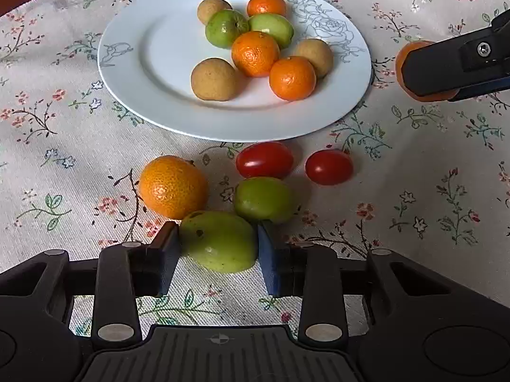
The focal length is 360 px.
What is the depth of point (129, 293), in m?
0.08
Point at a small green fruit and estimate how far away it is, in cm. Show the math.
Location: (264, 199)
Opposite edges: (234, 195), (295, 203)
Size in pixels = sqrt((295 - 234)**2 + (203 - 195)**2) = 62 px
Actual size ~ 3.0 cm
Distance = focal length * actual size / size in pixels = 360 * 3.0 / 62 = 17.4 cm
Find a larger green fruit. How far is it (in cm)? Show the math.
Location: (219, 241)
Opposite edges: (218, 211), (218, 272)
Size in pixels = 272 - 211 = 61 px
Actual size ~ 2.5 cm
Distance = focal length * actual size / size in pixels = 360 * 2.5 / 61 = 14.8 cm
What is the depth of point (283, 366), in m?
0.05
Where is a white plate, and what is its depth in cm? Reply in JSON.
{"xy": [144, 63], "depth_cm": 24.5}
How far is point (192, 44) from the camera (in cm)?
26.4
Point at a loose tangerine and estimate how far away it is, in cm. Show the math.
Location: (174, 185)
Opposite edges: (139, 176), (207, 199)
Size in pixels = sqrt((207 - 139)**2 + (199 - 176)**2) = 72 px
Actual size ~ 3.4 cm
Distance = focal length * actual size / size in pixels = 360 * 3.4 / 72 = 17.0 cm
